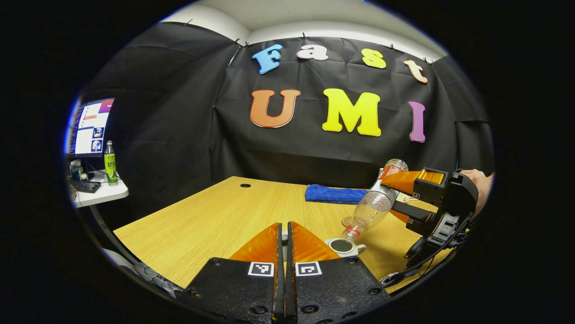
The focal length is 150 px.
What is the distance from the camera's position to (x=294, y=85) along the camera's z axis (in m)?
0.795

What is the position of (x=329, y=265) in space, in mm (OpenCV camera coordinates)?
(25, 66, 62)

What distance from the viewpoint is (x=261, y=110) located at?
827mm

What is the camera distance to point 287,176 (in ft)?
2.680

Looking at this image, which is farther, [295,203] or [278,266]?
[295,203]

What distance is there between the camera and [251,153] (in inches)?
32.93

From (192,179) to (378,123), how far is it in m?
1.183

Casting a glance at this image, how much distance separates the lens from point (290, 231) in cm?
12.5

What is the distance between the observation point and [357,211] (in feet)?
0.684

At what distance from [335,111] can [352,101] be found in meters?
0.136

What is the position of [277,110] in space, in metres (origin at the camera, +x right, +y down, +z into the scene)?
(-0.055, -0.384, 0.812)

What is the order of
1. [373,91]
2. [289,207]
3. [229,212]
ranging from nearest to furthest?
1. [229,212]
2. [289,207]
3. [373,91]

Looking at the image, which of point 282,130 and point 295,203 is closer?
point 295,203

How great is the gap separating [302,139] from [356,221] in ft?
2.083

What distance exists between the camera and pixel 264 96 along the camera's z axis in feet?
2.713

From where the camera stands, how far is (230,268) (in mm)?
57

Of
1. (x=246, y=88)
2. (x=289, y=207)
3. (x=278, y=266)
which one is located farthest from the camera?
(x=246, y=88)

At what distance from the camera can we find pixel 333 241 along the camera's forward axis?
20.5cm

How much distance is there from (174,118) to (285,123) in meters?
0.670

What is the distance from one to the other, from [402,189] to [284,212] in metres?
0.355

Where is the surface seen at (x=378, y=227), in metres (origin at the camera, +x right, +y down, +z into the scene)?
(0.277, 0.211, 0.330)

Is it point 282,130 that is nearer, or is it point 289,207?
point 289,207

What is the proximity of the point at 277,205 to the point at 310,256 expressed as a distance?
421mm
